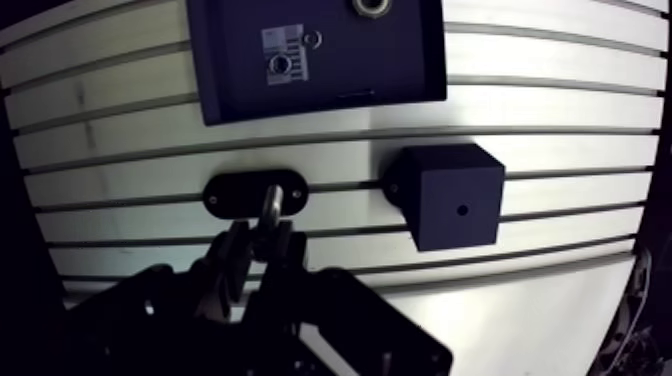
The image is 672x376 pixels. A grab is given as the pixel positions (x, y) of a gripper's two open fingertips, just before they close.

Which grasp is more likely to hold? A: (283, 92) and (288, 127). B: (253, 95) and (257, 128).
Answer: A

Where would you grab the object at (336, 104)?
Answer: [[315, 92], [319, 120]]

